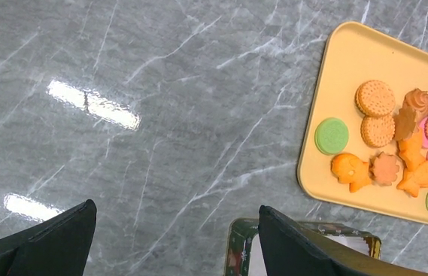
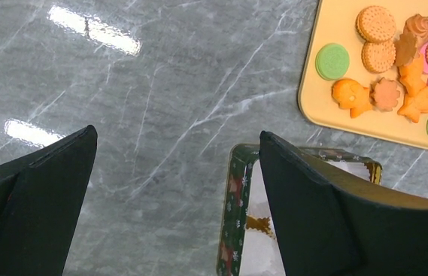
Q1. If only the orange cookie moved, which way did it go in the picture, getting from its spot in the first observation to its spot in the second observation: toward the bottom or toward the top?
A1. toward the top

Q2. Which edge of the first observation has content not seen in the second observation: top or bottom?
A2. top

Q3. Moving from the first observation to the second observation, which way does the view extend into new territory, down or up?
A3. down

